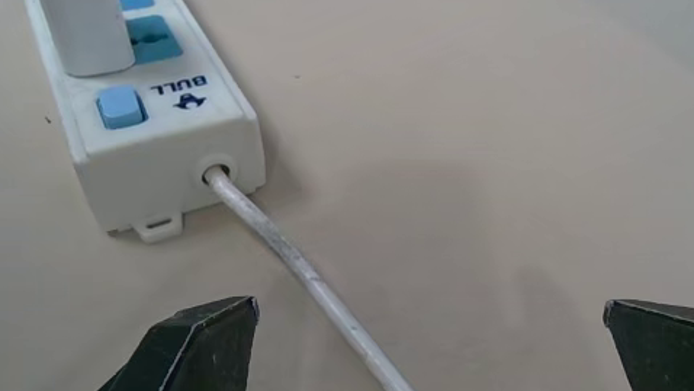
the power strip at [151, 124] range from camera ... 0.176 meters
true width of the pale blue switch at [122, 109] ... 0.012 meters
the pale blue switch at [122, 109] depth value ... 0.174 meters
